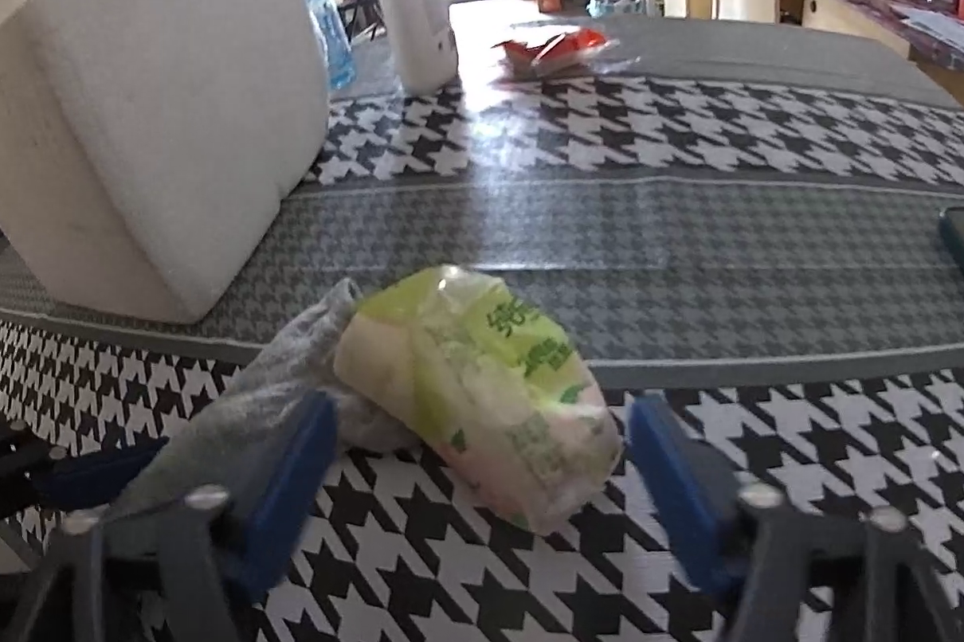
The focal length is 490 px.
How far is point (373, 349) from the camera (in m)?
0.128
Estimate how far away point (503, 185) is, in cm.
23.7
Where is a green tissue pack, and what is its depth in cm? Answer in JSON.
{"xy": [482, 389], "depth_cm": 11.9}
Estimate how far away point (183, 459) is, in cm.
12.7
